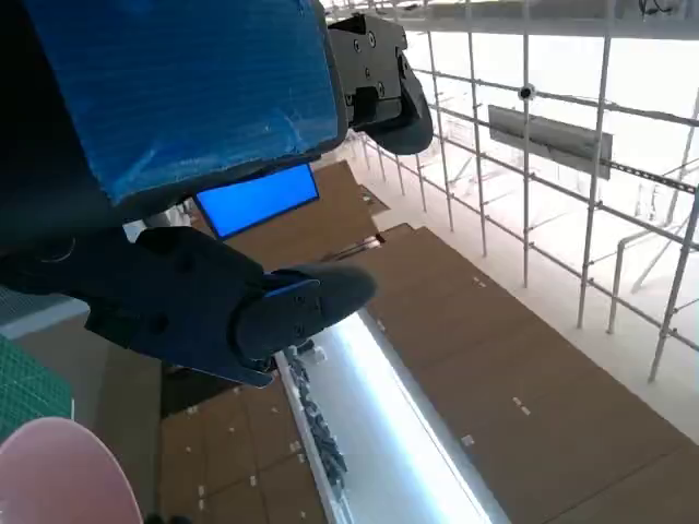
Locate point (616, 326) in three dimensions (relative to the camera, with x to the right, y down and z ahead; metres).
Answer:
(1.681, 0.390, 2.658)

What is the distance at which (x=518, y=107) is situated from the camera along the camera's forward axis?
10.029ft

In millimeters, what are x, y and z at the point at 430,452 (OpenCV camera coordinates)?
(427, 970, 2201)

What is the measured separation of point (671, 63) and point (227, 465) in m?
2.965

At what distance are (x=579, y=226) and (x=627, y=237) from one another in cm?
36.6

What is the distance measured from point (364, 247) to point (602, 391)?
2.180 metres

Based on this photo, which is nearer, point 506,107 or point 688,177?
point 688,177

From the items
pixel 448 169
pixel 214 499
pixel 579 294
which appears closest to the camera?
pixel 214 499

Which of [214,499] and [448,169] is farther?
[448,169]

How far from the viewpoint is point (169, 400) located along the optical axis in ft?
8.897

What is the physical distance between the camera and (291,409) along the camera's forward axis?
7.955 feet

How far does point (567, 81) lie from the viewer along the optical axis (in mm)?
2591

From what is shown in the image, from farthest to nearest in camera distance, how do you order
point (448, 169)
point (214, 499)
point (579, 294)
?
point (448, 169) → point (579, 294) → point (214, 499)

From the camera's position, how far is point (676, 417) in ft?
6.997

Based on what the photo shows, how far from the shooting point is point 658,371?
2.348m

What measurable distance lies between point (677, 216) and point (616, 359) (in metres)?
0.871

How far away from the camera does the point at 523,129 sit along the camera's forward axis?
10.020ft

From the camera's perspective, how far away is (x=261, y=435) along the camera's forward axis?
2.317 meters

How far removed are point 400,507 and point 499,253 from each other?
2188 millimetres

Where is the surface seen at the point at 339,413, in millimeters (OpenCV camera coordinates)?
(-53, 889, 2559)

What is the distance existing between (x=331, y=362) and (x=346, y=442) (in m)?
0.646

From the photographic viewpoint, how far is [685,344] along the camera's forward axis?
235.2 centimetres
